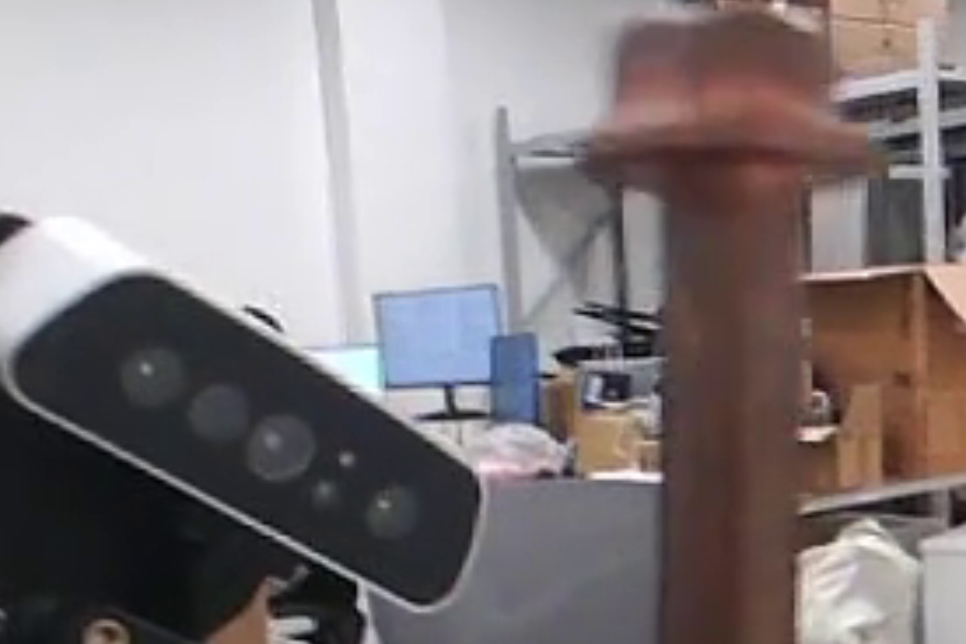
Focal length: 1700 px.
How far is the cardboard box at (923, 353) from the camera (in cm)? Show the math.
Real size ≈ 56.0 cm
Edge pixels: (918, 268), (931, 474)
Size in pixels = sqrt((931 - 918)^2 + (474 - 268)^2) = 206 px
Distance from the camera = focal length * real size / size in pixels = 1700 * 56.0 / 206 = 462.1 cm
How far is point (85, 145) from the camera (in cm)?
472.8
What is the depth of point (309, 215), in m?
5.177
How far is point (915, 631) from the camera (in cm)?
396.7
